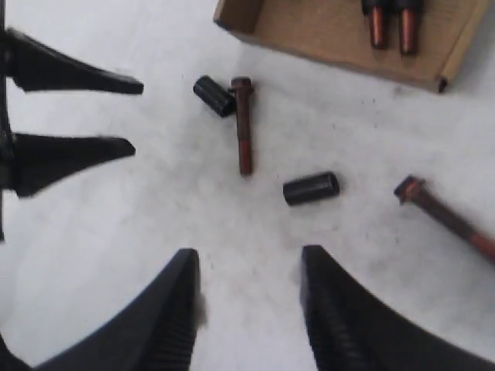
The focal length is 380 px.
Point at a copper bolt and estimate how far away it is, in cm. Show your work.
Location: (241, 88)
Opposite edges: (241, 77), (241, 175)
Apparent size = 175 - 77 = 98 px
Physical size: about 7.1 cm
Depth = focal length * physical size / apparent size = 380 * 7.1 / 98 = 27.5 cm
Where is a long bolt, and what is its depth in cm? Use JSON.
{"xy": [411, 191], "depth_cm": 22.0}
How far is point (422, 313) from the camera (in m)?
0.228
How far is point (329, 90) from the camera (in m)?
0.262
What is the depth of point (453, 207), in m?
0.224
